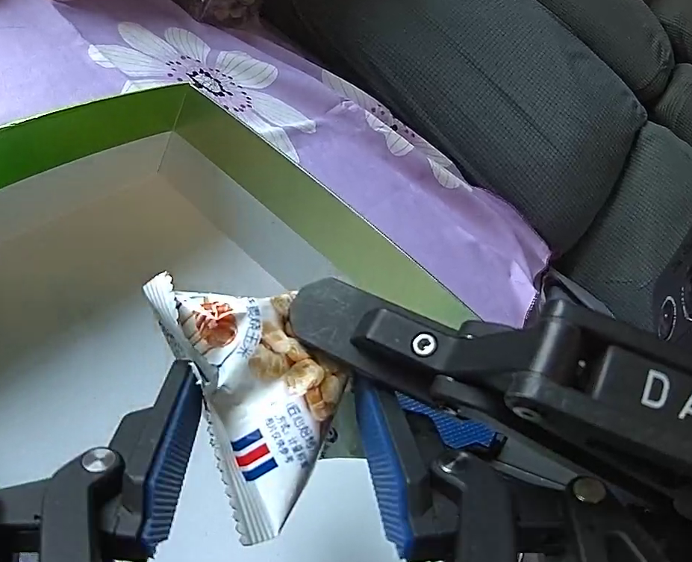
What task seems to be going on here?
A gripper seems to be picking up a small snack packet from a box or placing it inside.
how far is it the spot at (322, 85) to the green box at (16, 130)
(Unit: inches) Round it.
~17 inches
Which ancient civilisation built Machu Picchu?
The Inca
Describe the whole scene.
Black gripper parts with blue ridged pads are around a small white snack packet, over an open box with green sides and a pale inside. The box rests on a purple cloth printed with white flowers. Dark grey cushioned seating is behind it.
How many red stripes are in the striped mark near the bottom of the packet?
One red stripe
